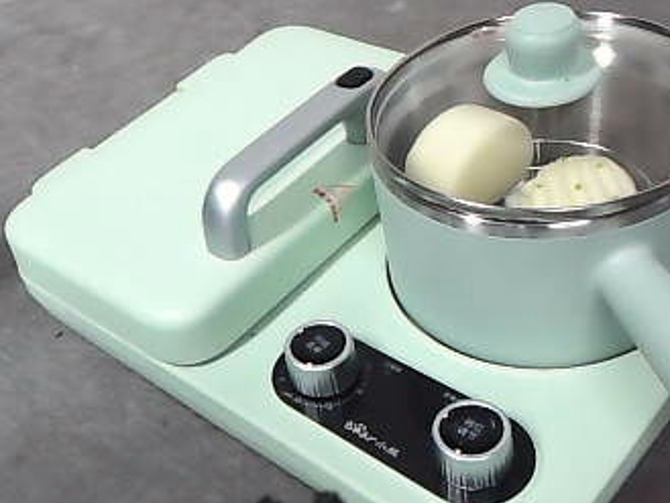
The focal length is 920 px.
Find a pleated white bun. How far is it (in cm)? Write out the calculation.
Location: (577, 182)
Endpoints: (524, 182), (634, 182)
Size in the image = 634 - 524 = 110 px
True size ≈ 4.7 cm
Depth = focal length × true size / size in the image = 920 × 4.7 / 110 = 39.3 cm
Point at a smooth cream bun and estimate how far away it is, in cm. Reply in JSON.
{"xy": [465, 153], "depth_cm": 43.4}
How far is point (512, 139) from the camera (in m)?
0.433
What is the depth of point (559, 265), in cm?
37.2
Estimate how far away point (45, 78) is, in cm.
80.9
